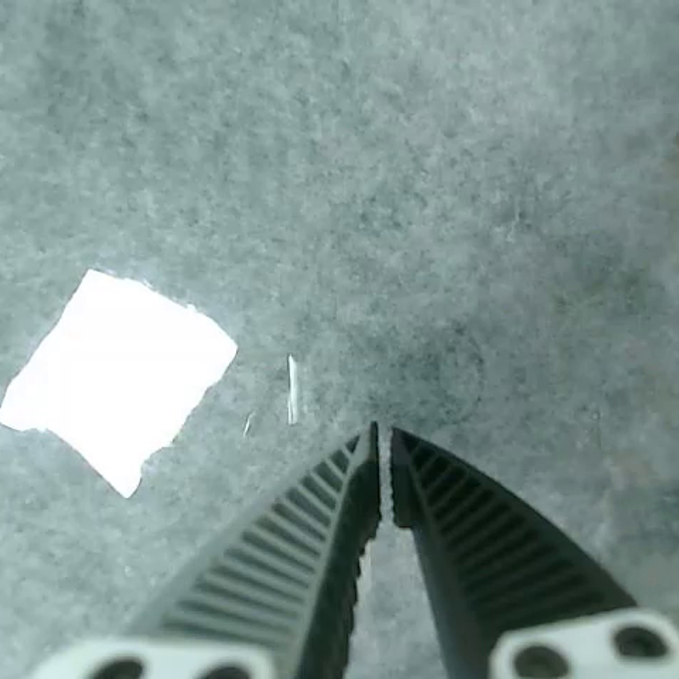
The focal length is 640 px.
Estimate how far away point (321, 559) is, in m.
0.088
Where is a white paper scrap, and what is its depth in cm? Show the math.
Location: (115, 375)
Opposite edges: (69, 446), (171, 300)
Span in the image = sqrt((171 - 69)^2 + (446 - 300)^2) = 178 px
Actual span ≈ 3.9 cm
Distance from the camera = focal length * actual span / span in the image = 640 * 3.9 / 178 = 14.0 cm
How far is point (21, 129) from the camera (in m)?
0.124
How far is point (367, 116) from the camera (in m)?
0.129
